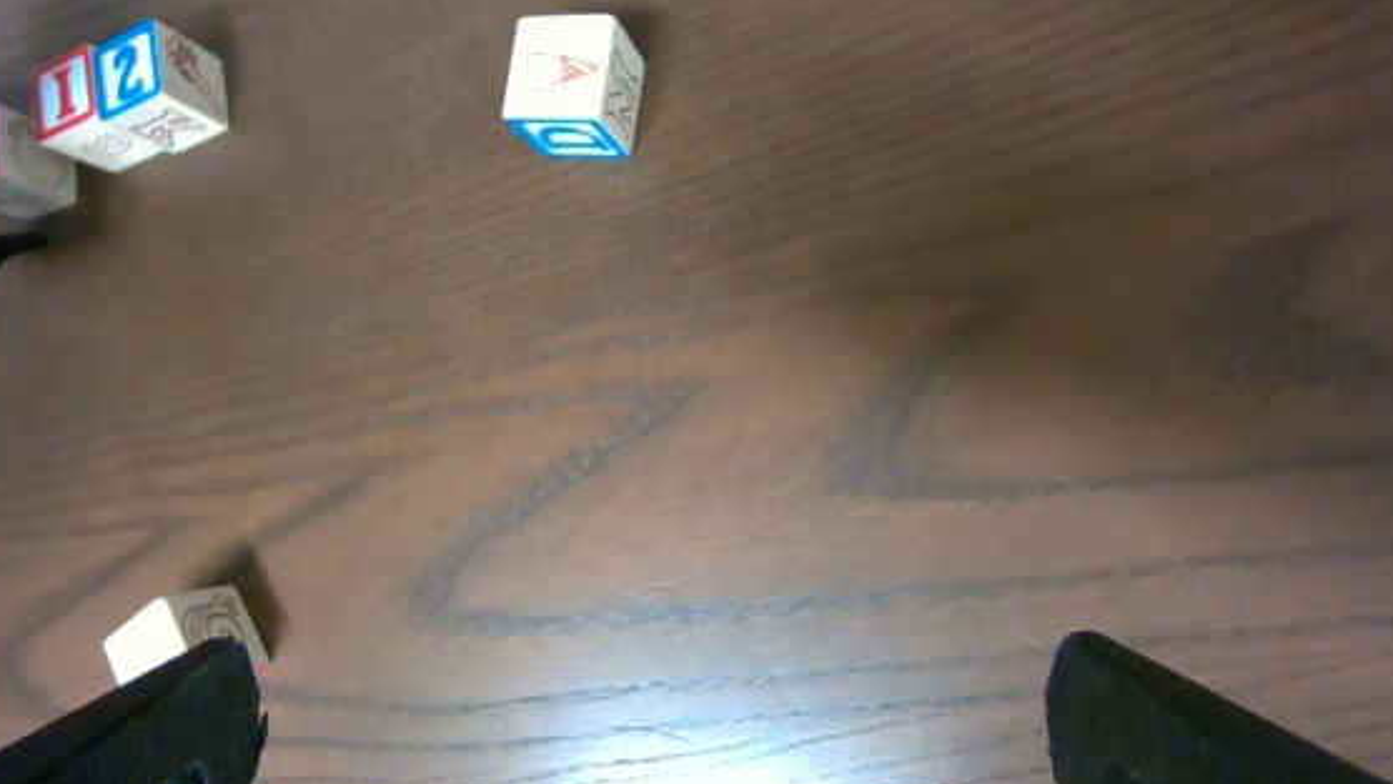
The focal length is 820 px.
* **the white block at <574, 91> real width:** 4 centimetres.
